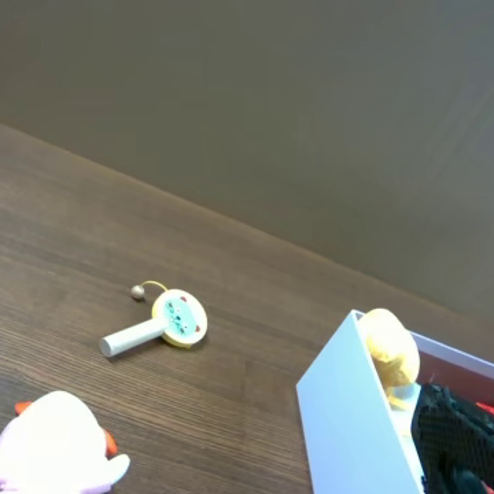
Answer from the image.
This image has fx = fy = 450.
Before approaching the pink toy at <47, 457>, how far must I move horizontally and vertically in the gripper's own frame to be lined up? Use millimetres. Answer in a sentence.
The sideways and vertical offset from the gripper's axis to the pink toy at <47, 457> is 73 millimetres left and 107 millimetres down.
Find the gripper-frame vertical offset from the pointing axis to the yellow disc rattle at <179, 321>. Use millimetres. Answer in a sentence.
The up/down move of the end effector in its own frame that lines it up with the yellow disc rattle at <179, 321> is 144 millimetres down.
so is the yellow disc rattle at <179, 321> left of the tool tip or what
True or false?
True.
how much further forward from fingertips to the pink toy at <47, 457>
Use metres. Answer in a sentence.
Moving straight along its axis, the tool tip reaches the level of the pink toy at <47, 457> after 0.072 metres.
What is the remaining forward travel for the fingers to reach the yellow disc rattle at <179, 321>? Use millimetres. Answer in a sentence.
Measured along the approach axis, the fingertips are short of the yellow disc rattle at <179, 321> by 233 millimetres.
